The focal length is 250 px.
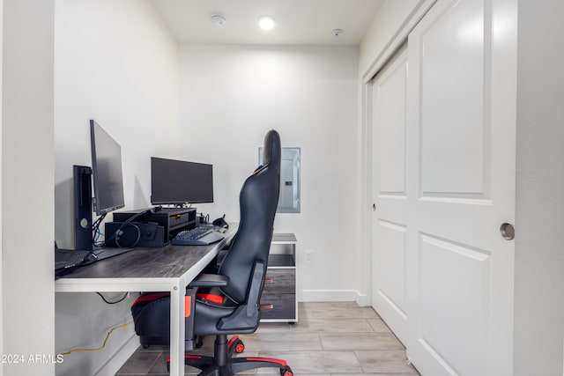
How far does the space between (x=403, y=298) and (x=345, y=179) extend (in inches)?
45.2

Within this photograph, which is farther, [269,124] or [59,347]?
[269,124]

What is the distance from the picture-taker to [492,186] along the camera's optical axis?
100 centimetres

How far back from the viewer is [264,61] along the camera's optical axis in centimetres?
245

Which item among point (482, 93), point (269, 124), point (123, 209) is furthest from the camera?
point (269, 124)

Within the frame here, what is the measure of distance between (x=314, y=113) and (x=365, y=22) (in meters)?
0.85

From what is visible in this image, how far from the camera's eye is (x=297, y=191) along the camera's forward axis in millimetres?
2465

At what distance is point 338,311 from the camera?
224 cm

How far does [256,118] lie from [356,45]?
123 cm

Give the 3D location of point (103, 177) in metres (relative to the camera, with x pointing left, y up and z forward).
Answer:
(0.82, 0.05, 1.14)

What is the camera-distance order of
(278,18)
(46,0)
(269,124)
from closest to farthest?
(46,0)
(278,18)
(269,124)

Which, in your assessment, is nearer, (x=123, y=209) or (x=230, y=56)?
(x=123, y=209)

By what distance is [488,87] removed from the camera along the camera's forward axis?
1.03m

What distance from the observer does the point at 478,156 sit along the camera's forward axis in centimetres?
107

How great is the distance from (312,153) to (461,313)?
5.55 ft

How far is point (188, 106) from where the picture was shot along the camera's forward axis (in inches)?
95.9

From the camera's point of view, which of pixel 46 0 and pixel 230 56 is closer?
pixel 46 0

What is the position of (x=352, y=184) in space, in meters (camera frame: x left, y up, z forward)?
(-0.70, 0.04, 2.47)

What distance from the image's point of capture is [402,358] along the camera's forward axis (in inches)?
63.4

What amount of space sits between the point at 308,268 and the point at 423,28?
2.07 m

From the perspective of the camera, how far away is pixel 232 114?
2445 millimetres

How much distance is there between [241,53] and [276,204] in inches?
75.8

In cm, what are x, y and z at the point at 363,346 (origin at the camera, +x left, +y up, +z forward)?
(-57, -111, 173)
